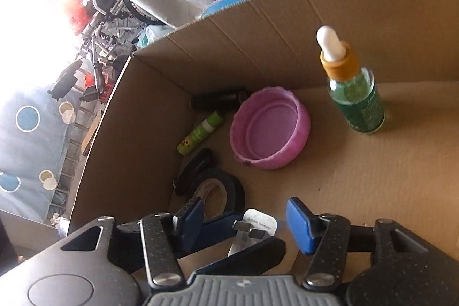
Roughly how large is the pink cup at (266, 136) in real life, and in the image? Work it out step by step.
True span ~ 7.2 cm
Opposite edges: (256, 166), (284, 89)
Span in pixels = sqrt((284 - 256)**2 + (166 - 89)**2) = 82 px
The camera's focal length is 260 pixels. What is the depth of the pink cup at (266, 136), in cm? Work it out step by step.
Depth = focal length * true span / span in pixels = 260 * 7.2 / 82 = 22.8 cm
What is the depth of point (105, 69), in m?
1.703
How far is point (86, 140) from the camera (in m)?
1.572
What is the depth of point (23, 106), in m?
1.595
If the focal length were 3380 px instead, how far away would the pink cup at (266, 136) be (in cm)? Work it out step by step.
Depth = focal length * true span / span in pixels = 3380 * 7.2 / 82 = 296.8 cm
